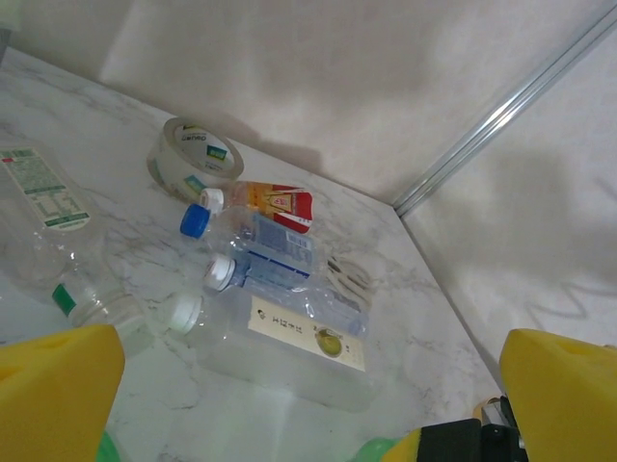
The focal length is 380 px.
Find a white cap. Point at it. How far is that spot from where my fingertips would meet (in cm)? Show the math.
Where the fingertips would meet: at (311, 346), depth ~ 9.5 cm
White cap: at (219, 271), depth ~ 33.7 cm
Forward = object depth - fingertip depth = 33.7 - 9.5 = 24.2 cm
Right of the fingertips ~ -7.9 cm
Down from the fingertips ~ 0.8 cm
Distance = sqrt(forward**2 + right**2 + down**2) = sqrt(24.2**2 + (-7.9)**2 + 0.8**2) = 25.5 cm
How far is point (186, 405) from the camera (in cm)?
28.0
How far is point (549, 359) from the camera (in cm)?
7.8
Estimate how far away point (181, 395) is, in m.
0.283
